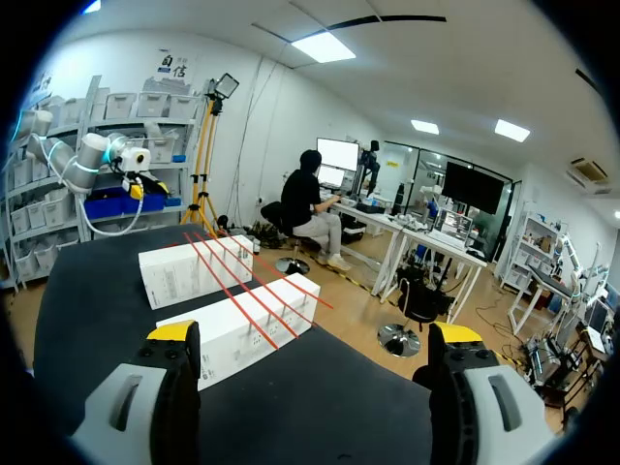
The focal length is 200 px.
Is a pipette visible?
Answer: nope
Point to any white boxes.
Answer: (x=232, y=345)
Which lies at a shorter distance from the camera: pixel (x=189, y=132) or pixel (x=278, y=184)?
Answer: pixel (x=189, y=132)
